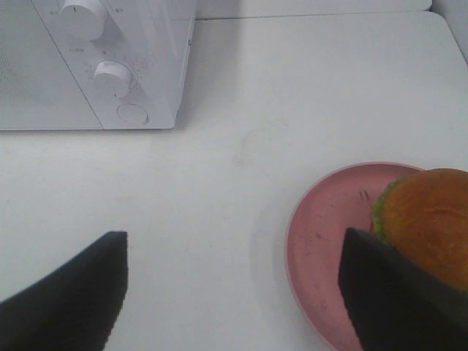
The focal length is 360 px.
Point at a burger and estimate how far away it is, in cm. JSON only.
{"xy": [431, 220], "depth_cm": 28.4}
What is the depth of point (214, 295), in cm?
35.8
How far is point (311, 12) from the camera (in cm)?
60.3
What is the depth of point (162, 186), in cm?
43.3
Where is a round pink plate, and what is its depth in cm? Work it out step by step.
Position in the image: (329, 227)
Edge pixels: (312, 325), (365, 163)
Size in pixels = sqrt((365 - 312)**2 + (325 - 163)**2) = 170 px
Actual size ~ 17.5 cm
Depth = focal length * actual size / size in pixels = 360 * 17.5 / 170 = 37.1 cm
